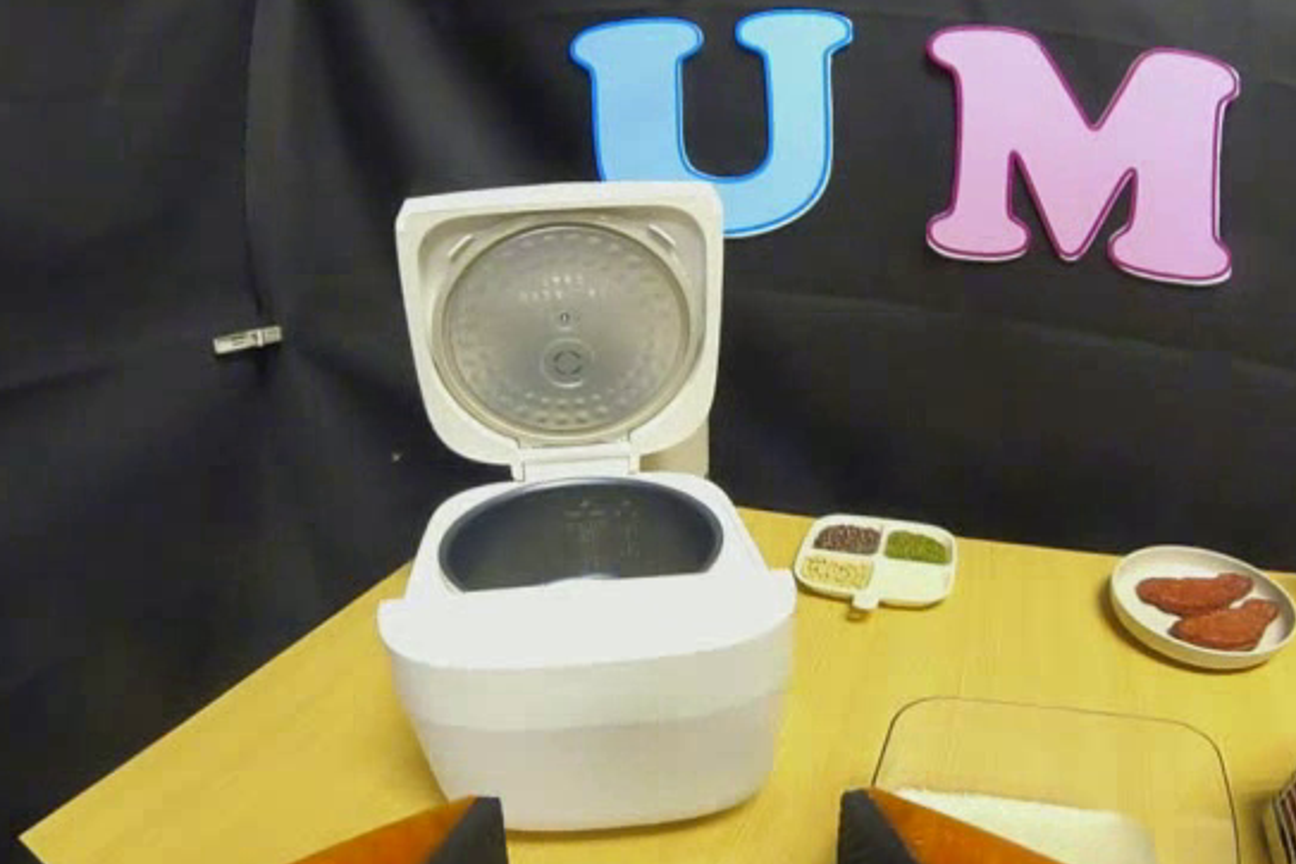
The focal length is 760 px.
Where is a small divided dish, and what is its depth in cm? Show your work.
Pixel: (877, 562)
Edge pixels: (797, 554), (953, 574)
Size in pixels = √((953 - 797)² + (574 - 554)²) = 157 px
Physical size ≈ 15.8 cm
Distance = focal length × physical size / size in pixels = 760 × 15.8 / 157 = 76.5 cm
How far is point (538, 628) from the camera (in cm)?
37.2
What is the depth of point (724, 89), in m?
0.755
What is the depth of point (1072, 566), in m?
0.716
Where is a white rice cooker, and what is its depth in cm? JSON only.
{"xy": [590, 616], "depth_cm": 37.7}
